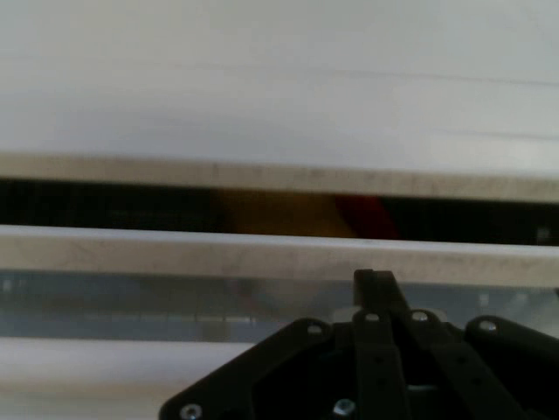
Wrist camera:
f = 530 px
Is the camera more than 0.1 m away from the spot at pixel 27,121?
yep
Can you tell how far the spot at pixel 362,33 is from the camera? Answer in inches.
roughly 9.9 in
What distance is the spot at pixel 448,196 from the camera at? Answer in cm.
roughly 21.6 cm
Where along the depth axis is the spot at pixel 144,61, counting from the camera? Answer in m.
roughly 0.230 m
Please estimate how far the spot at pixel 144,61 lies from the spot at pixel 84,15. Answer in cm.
roughly 4.2 cm
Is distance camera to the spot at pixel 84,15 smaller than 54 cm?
yep
